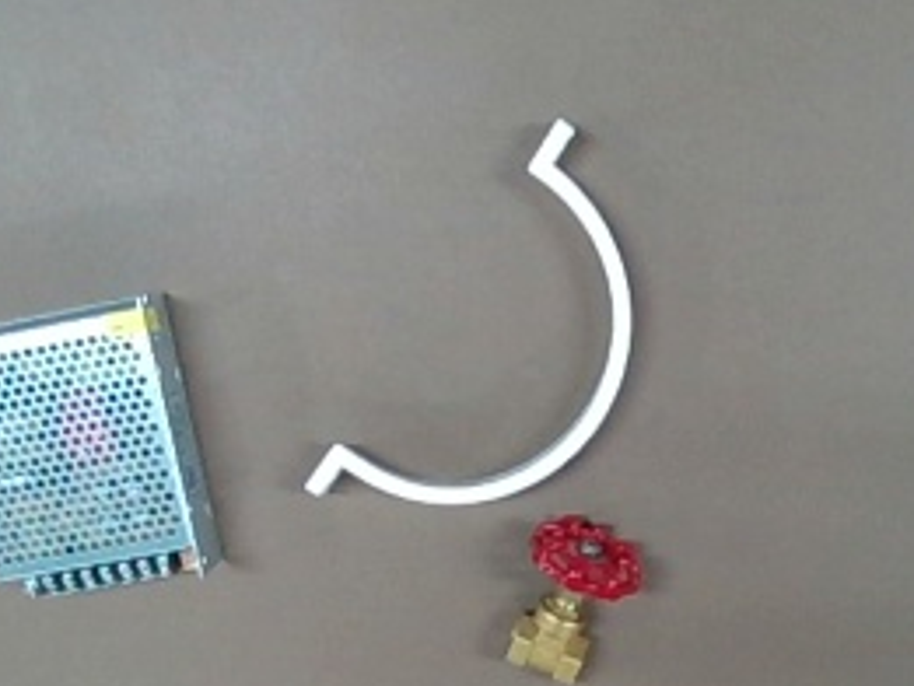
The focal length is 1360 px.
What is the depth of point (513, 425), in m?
0.625
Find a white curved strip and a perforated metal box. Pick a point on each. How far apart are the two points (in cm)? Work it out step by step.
White curved strip: pixel (341, 460), depth ~ 61.2 cm
Perforated metal box: pixel (71, 414), depth ~ 60.5 cm
Difference in the image plane ~ 12.1 cm
Depth difference = 61.2 - 60.5 = 0.7 cm
Straight-line distance = sqrt(difference in the image plane**2 + depth difference**2) = sqrt(12.1**2 + 0.7**2) = 12.1 cm
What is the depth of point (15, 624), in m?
0.663
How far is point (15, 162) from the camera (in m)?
0.618
